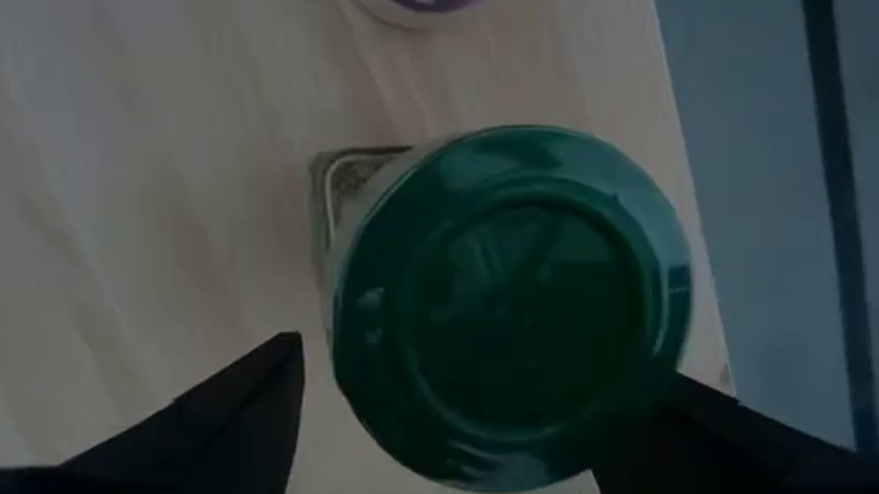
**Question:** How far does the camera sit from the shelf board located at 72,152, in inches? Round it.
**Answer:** Maybe 6 inches.

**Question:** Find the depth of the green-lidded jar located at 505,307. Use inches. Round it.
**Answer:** Depth: 3 inches.

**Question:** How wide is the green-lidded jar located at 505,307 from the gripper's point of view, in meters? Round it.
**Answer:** Probably around 0.05 meters.

